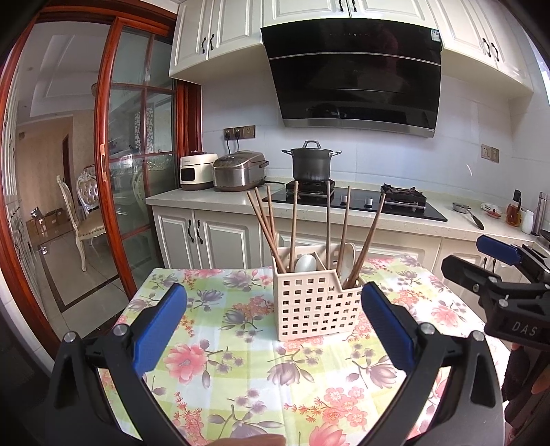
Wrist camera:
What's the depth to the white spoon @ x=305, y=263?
approximately 34.3 cm
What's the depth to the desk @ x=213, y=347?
approximately 31.5 cm
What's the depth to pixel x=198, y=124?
approximately 147.4 cm
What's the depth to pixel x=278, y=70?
approximately 90.9 cm
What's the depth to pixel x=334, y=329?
approximately 33.2 cm
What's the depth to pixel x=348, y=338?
approximately 32.5 cm
